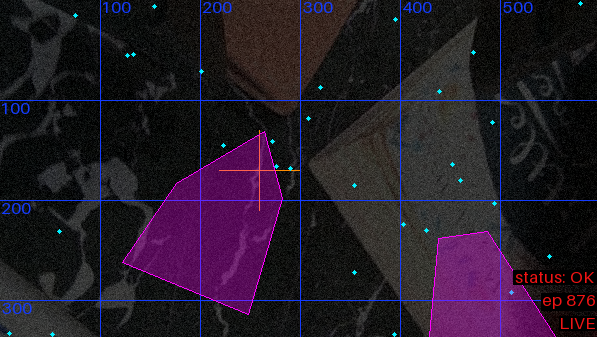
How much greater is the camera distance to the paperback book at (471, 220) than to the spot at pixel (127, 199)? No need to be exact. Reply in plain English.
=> The additional distance from the camera to the paperback book at (471, 220), beyond the spot at pixel (127, 199), is 0.03m.
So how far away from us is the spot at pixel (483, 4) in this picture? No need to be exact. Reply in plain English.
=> The spot at pixel (483, 4) sits 0.14m from the camera.
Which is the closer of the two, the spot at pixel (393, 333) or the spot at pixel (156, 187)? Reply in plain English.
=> Looking at the spot at pixel (393, 333) and the spot at pixel (156, 187), what sits nearer the lens is the spot at pixel (156, 187).
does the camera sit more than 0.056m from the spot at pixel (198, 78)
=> Yes
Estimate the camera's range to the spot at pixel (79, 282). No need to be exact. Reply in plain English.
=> The spot at pixel (79, 282) lies at roughly 0.14m from the camera.
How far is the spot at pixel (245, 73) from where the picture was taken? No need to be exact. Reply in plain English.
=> The spot at pixel (245, 73) appears at a camera distance of 0.17m.
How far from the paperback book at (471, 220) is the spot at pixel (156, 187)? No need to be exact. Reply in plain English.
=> Measured in 3D, the distance from the spot at pixel (156, 187) to the paperback book at (471, 220) is 0.10m.
